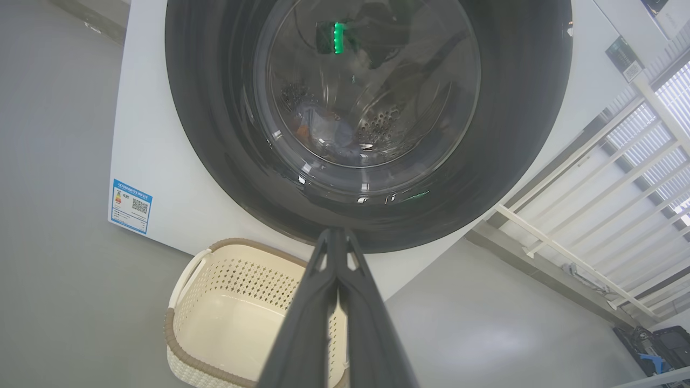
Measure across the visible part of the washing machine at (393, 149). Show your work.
Physical size ≈ 68.6 cm
Opposite edges: (112, 149), (561, 149)
Apparent size = 561 - 112 = 449 px
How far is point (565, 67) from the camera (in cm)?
27.7
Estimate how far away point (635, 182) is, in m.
1.147
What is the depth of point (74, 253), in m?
0.433
